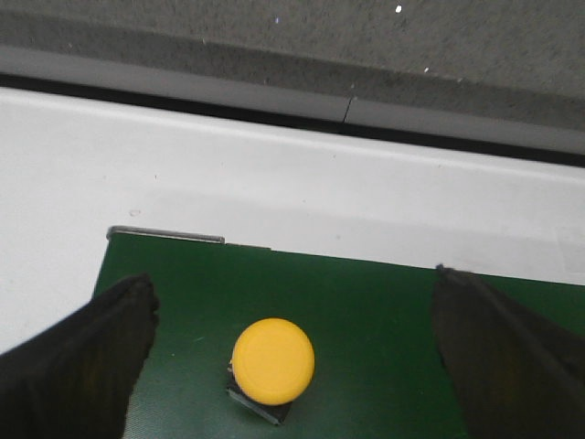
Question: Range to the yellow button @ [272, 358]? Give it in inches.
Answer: about 8.1 in

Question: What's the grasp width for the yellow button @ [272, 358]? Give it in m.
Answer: about 0.038 m

